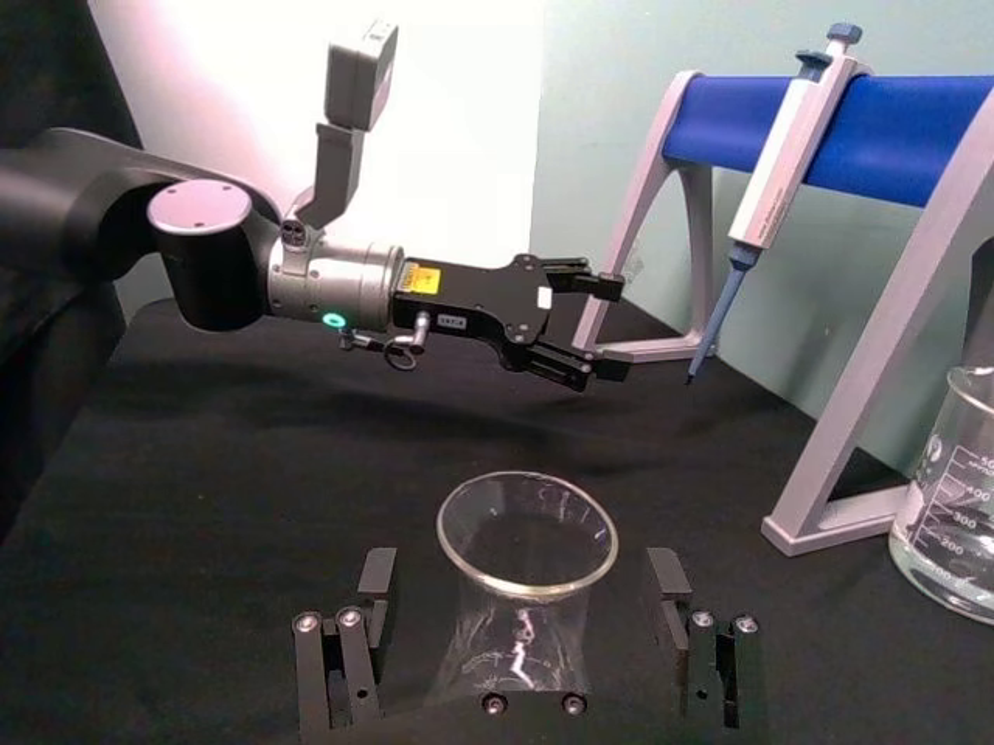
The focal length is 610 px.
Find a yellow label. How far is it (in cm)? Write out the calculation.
Position in the image: (421, 280)
Edge pixels: (403, 275), (439, 284)
Span in the image = √((439 − 403)² + (284 − 275)²) = 37 px
Actual span ≈ 2.3 cm
Distance = focal length × actual span ÷ span in the image = 610 × 2.3 ÷ 37 = 37.9 cm
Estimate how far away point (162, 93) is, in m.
0.90
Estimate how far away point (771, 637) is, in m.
0.31
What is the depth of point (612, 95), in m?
0.81
